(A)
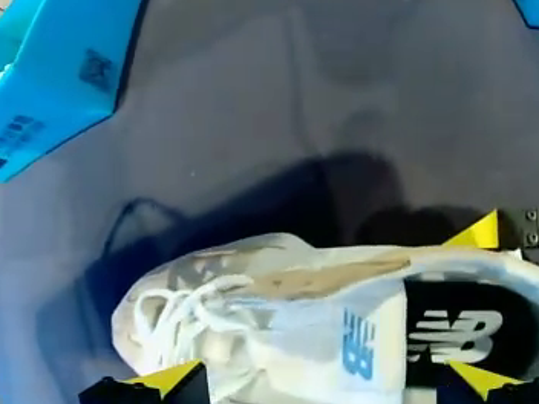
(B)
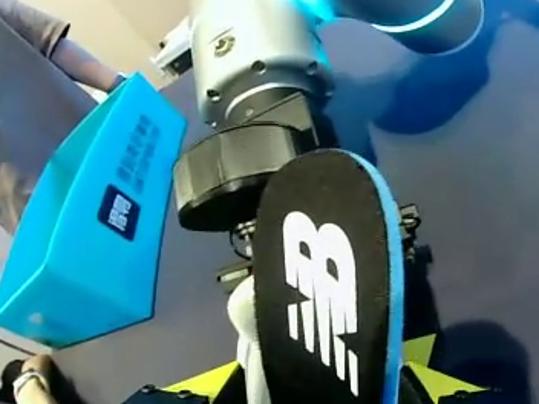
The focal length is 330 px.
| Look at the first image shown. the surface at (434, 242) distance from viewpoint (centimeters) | 18.5 |
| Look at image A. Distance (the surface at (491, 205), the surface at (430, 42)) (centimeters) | 13.4 |
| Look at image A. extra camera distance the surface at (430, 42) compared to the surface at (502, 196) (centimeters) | 3.5 |
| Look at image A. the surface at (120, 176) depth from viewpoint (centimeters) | 30.3 |
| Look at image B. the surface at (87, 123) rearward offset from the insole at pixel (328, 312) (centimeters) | 45.7 |
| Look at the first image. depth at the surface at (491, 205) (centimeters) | 17.3 |
